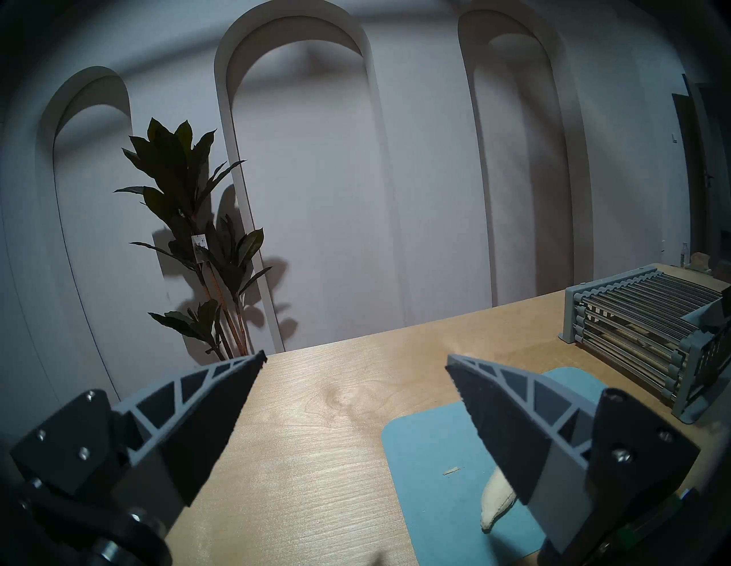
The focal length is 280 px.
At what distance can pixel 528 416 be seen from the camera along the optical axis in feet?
0.209

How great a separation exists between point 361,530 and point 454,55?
1882 millimetres

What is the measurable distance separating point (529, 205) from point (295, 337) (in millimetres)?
1752

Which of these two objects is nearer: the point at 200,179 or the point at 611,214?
the point at 200,179

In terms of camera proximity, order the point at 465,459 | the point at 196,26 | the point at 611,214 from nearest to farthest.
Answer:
the point at 465,459
the point at 196,26
the point at 611,214

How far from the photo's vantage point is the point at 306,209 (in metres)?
1.581

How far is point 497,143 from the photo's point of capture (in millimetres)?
1625

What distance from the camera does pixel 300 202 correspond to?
1570mm

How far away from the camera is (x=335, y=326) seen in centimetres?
175.1

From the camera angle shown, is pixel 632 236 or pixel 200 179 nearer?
pixel 200 179

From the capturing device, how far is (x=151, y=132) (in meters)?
0.918

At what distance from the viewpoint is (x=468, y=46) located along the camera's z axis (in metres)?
1.482

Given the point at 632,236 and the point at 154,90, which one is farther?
the point at 632,236

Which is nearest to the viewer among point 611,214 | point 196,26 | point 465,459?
point 465,459

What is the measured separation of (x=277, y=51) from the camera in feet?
4.516

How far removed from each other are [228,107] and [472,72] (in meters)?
1.456

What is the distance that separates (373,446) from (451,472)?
8.8cm

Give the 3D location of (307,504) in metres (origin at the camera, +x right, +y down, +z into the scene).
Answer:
(-0.049, 0.210, 0.235)

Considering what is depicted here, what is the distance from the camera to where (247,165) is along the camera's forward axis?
4.910 feet

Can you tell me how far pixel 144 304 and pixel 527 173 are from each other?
2569 millimetres

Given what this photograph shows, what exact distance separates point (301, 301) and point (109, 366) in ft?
4.745

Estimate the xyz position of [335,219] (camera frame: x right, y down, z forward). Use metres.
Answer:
(-0.137, -0.363, 1.606)

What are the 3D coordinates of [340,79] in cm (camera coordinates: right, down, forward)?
(-10.3, -113.4, 144.7)
